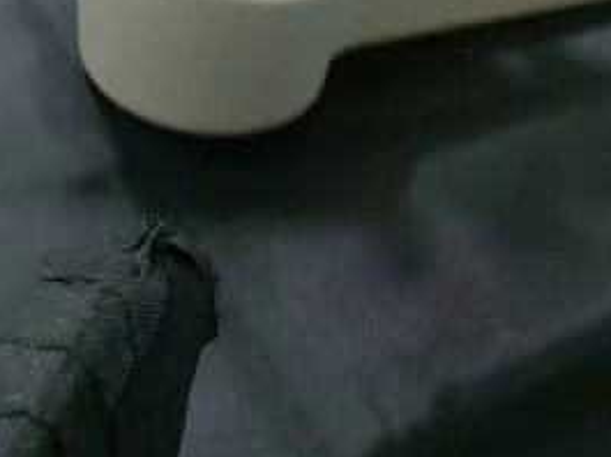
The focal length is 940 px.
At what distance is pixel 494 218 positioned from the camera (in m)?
0.20

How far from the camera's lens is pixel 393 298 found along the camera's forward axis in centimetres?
18.1

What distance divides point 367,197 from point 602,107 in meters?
0.08

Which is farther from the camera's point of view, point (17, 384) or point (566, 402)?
point (566, 402)

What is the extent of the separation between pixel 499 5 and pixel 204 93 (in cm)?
9.7

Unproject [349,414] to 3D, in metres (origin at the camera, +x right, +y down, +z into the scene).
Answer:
(0.008, 0.032, 0.162)

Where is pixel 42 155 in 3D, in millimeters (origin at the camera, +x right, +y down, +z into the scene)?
(-52, -15, 196)

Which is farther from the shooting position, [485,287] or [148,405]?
[485,287]

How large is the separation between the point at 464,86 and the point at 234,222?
0.255ft

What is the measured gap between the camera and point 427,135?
0.22 metres

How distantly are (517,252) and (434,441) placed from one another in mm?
48

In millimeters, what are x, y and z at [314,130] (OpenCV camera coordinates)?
(2, -22, 213)

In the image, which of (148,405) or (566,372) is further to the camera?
(566,372)

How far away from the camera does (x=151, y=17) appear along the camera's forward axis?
0.17 meters

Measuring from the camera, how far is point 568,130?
0.745 ft

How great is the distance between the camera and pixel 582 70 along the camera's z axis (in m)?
0.25

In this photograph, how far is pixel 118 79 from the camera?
190mm

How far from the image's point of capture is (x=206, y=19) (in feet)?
0.56

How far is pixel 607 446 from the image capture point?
20.5cm

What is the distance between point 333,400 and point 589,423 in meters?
0.06
